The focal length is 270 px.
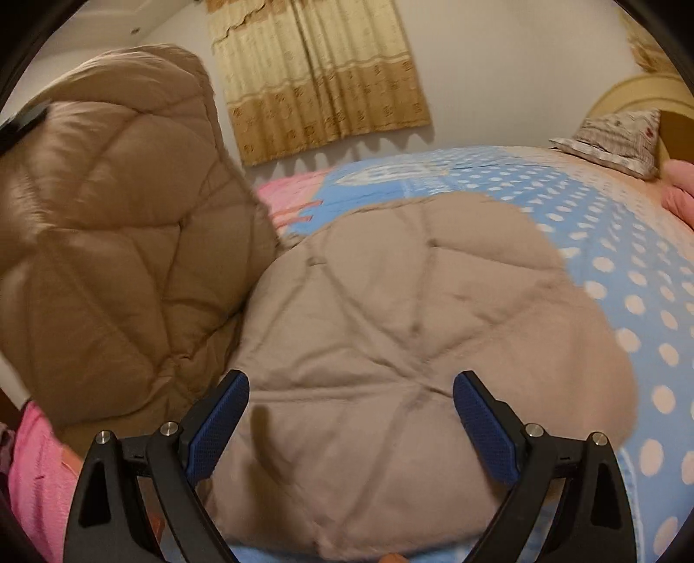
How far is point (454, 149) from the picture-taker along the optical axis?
37.61 inches

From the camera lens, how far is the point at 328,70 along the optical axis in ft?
4.366

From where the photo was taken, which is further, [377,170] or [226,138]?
[226,138]

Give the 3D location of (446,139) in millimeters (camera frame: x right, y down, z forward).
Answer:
(689, -1133, 1587)

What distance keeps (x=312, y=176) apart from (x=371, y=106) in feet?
3.245

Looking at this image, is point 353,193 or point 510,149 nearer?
point 353,193

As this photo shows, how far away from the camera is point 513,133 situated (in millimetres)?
1426

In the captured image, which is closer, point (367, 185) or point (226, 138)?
point (367, 185)

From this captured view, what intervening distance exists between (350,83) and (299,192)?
1.282 metres

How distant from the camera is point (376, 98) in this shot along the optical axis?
143.5 cm

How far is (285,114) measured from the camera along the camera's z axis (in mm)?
1558

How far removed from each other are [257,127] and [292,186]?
3.994 feet

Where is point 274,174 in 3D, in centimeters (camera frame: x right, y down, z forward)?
(-59.4, -97.5, 190.6)

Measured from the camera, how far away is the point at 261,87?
142.7 centimetres

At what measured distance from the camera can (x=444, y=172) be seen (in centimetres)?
62.6

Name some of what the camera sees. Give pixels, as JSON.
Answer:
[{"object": "blue polka-dot bedspread", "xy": [629, 269]}, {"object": "jacket", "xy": [417, 347]}]

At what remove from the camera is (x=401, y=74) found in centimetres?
130.3

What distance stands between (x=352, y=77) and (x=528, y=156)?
1.339 meters
